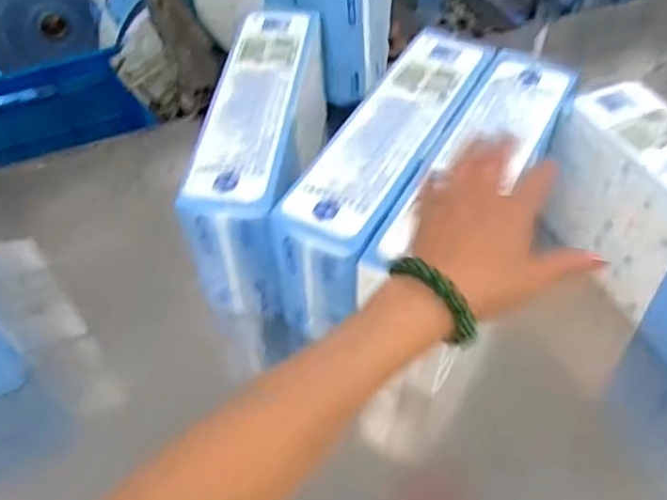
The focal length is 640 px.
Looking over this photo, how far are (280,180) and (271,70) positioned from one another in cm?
16.2

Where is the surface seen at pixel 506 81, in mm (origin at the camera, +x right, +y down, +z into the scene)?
(173, -169, 662)

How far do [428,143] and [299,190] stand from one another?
131mm

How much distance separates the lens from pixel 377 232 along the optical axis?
0.542 m

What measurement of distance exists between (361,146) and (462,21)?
163.2 cm

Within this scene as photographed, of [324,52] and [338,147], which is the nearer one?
[338,147]

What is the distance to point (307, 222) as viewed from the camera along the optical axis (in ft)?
1.786

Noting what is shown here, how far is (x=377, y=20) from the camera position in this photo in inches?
31.09

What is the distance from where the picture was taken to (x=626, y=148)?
58.7cm

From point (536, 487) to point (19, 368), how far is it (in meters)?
0.561

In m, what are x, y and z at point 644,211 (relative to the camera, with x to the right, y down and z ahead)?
(0.276, -0.033, 0.581)

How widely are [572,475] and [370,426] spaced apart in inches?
9.02

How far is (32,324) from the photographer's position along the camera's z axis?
2.003 ft

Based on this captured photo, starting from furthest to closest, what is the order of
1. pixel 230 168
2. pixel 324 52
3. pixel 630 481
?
pixel 324 52 > pixel 630 481 > pixel 230 168

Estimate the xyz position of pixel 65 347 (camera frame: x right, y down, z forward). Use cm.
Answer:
(-27.0, 9.8, 63.7)

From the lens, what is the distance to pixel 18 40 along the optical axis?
1.901 metres

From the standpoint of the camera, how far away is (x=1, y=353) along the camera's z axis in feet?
1.966

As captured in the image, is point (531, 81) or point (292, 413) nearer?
point (292, 413)

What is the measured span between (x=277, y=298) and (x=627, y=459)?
1.305ft

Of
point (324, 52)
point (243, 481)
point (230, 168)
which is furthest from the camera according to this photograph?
point (324, 52)

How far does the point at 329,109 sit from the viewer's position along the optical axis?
854 mm

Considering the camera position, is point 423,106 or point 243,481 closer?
point 243,481

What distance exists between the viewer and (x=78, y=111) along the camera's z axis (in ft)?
5.535
